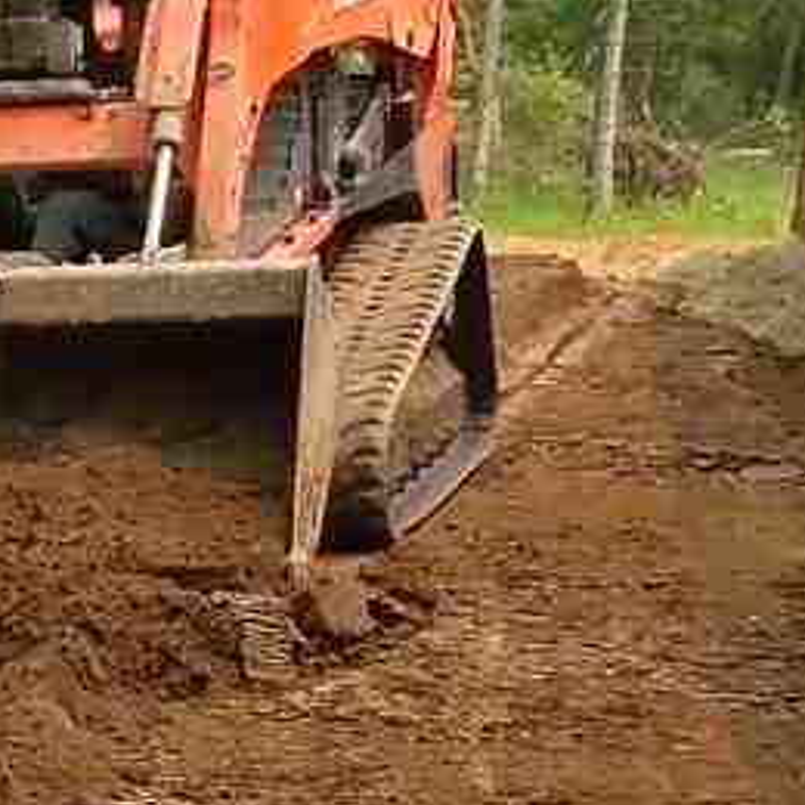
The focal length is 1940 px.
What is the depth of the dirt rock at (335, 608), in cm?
530.1
